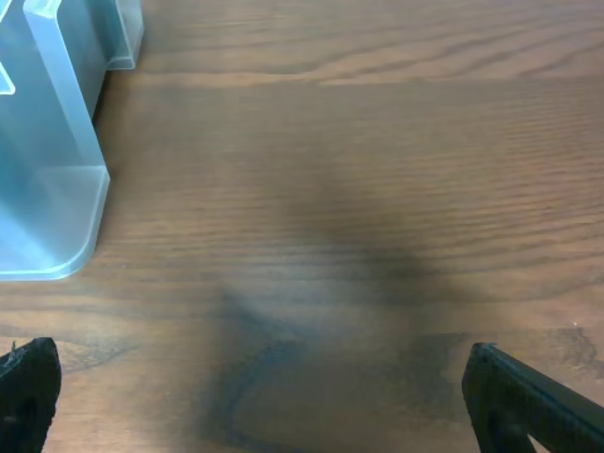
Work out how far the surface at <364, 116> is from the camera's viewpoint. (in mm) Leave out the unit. 275
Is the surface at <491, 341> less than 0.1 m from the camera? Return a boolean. False
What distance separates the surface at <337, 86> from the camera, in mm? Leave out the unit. 290
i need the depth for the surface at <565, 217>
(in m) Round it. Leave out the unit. 0.24
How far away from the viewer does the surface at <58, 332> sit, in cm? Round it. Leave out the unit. 19
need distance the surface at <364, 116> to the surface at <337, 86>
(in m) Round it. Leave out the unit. 0.03
